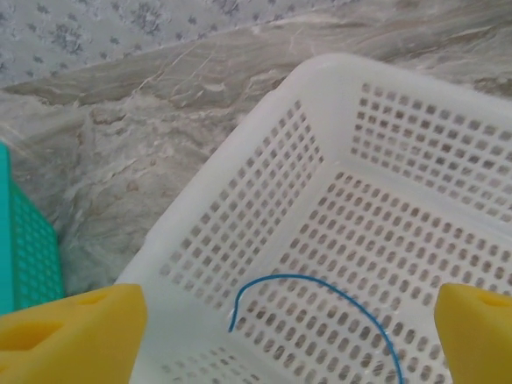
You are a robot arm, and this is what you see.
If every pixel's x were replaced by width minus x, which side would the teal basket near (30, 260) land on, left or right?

Right.

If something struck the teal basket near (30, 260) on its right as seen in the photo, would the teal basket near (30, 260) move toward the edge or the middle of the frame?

The edge.

